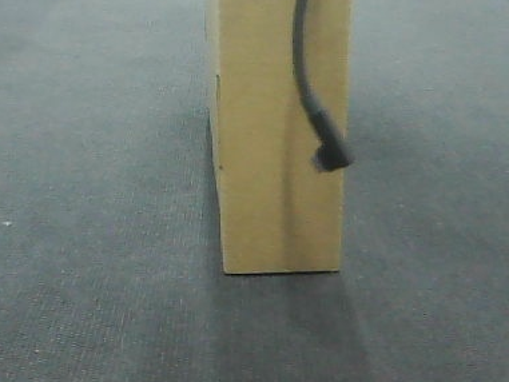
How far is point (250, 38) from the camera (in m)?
0.26
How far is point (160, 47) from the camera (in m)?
0.70
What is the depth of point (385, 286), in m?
0.31
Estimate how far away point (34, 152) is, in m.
0.46
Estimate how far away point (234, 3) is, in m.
0.26
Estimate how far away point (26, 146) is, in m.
0.47
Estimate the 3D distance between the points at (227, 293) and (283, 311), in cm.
2.8
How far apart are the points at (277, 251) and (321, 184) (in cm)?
3.8
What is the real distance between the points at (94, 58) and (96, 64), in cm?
2.2
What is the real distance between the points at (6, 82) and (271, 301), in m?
0.40
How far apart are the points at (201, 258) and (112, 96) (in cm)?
26.7
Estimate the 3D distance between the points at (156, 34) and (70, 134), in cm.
28.6
